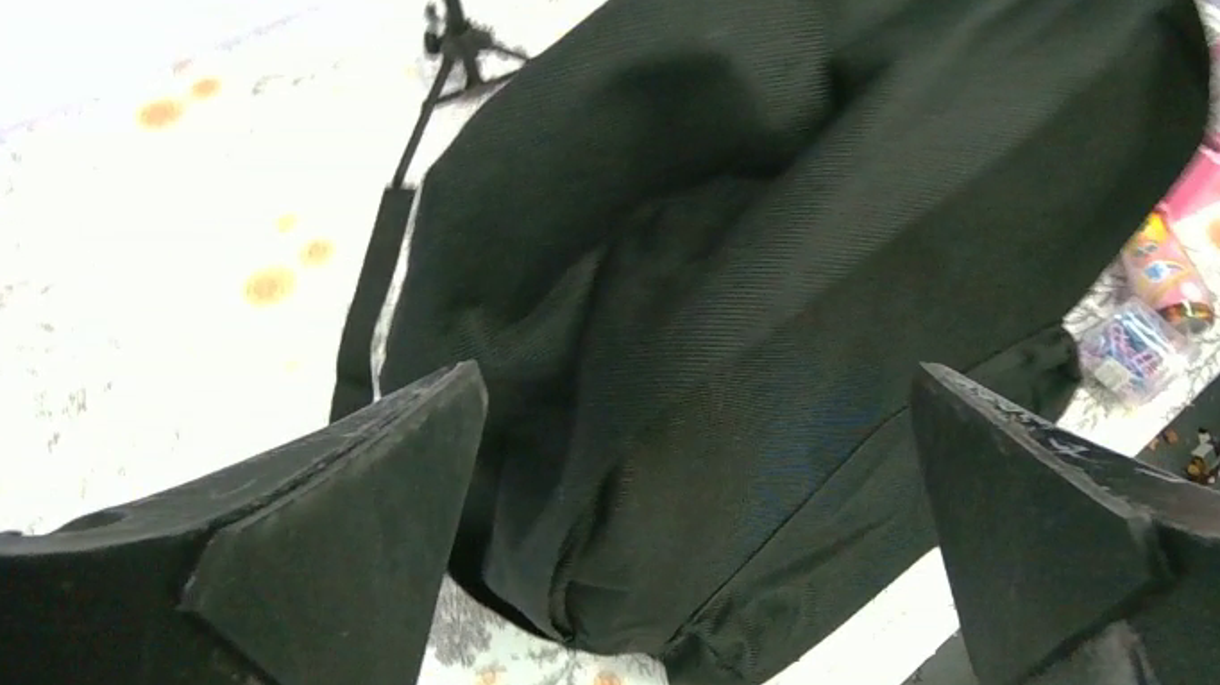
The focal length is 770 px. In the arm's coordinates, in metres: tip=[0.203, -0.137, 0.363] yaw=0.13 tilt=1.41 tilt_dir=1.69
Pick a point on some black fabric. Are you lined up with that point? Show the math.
Black fabric: at (802, 186)
Going straight down, the gripper lands at: (685, 391)
Gap right in the image ≈ 0.023 m
Gap up in the image ≈ 0.039 m
Image right, in the arm's axes = (cos(yaw), sin(yaw)) = (cos(0.13), sin(0.13)) = (0.992, 0.130)
Image up, in the arm's axes = (-sin(yaw), cos(yaw)) = (-0.130, 0.992)
Move = gap right * image right + gap up * image up = 0.023 * (0.992, 0.130) + 0.039 * (-0.130, 0.992) = (0.018, 0.042) m
Goal = tip + move = (0.203, -0.137) + (0.018, 0.042) = (0.221, -0.095) m
Distance to move = sqrt(0.018^2 + 0.042^2) = 0.046 m
Lined up (within 0.02 m)? 0.046 >= 0.02, so no
